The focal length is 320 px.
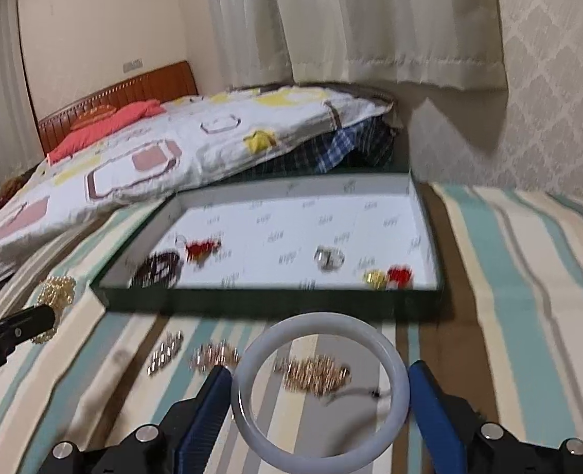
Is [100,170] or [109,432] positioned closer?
[109,432]

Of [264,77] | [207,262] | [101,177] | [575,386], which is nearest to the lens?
[575,386]

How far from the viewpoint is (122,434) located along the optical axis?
16.9 cm

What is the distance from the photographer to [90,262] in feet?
1.31

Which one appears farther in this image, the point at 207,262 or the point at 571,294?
the point at 207,262

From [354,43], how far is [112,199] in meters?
0.78

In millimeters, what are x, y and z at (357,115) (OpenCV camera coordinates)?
(190, -375, 892)

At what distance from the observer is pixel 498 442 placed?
0.05 m

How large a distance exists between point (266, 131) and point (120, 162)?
405 mm

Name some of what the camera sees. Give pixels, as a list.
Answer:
- white bangle (321, 464)

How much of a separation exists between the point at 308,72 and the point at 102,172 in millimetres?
816

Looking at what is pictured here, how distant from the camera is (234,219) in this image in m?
0.40

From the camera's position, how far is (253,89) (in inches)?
57.09

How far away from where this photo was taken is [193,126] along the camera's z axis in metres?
0.89

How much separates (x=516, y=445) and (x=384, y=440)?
51 millimetres

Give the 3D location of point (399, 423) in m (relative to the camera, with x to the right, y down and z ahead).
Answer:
(0.038, 0.066, 0.094)

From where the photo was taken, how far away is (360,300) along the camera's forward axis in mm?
215

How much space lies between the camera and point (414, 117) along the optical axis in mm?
899
